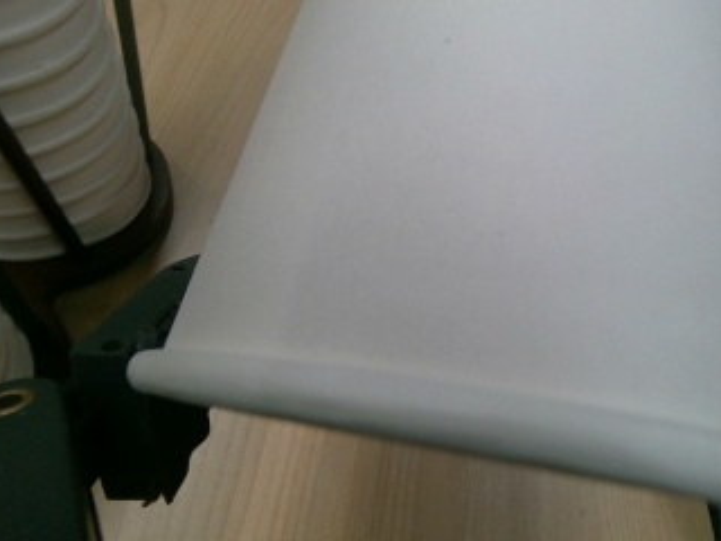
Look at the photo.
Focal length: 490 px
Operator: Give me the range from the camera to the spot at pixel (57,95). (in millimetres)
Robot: 163 mm
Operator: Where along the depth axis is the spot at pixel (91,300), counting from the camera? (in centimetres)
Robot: 21.7 cm
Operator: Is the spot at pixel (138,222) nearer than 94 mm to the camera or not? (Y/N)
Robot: N
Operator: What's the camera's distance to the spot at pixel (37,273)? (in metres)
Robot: 0.208 m
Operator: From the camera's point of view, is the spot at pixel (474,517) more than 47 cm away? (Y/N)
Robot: N
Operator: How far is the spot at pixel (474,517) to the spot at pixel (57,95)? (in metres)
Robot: 0.216 m
